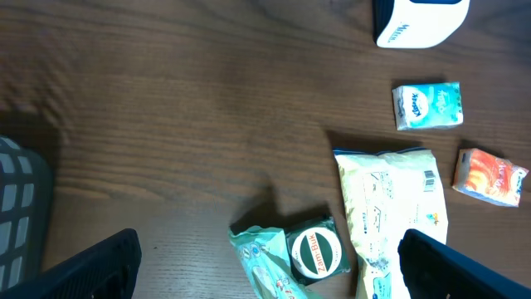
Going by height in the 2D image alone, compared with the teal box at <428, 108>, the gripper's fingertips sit lower.
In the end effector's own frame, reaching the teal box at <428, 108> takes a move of 8 inches right, 1 inch down and 9 inches forward.
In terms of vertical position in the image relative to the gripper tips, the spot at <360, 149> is further up.
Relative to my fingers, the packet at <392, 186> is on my right.
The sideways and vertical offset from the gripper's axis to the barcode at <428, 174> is 7 inches right and 3 inches down.
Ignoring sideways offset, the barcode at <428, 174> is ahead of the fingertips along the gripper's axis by 7 inches.
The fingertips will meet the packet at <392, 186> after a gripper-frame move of 5 inches right, 3 inches down and 6 inches forward.
